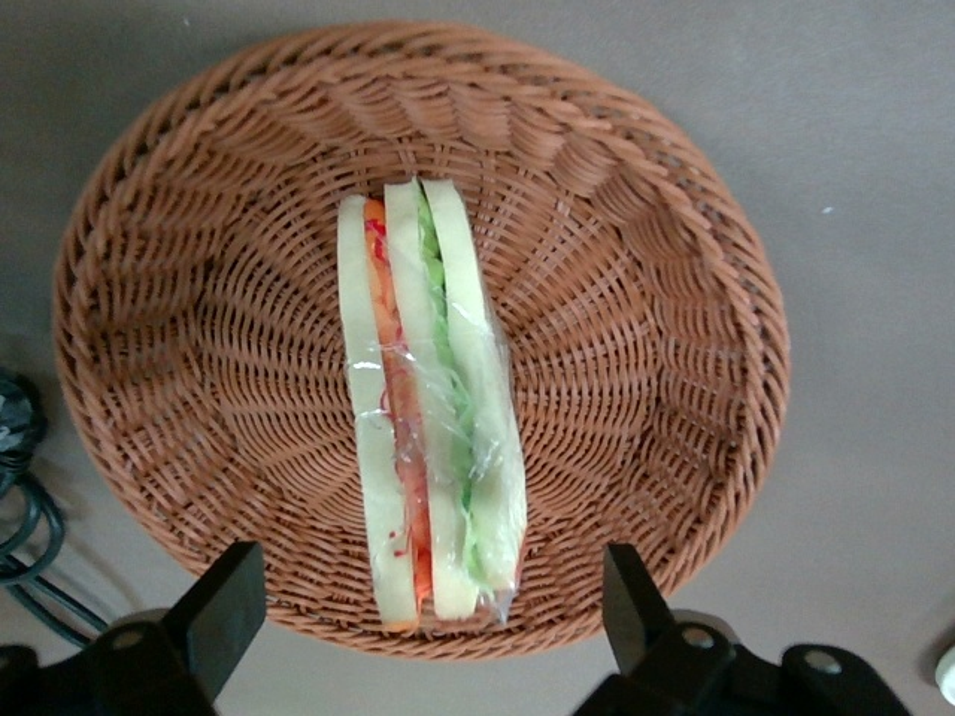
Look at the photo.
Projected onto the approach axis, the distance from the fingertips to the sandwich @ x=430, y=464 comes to 2.3 centimetres.
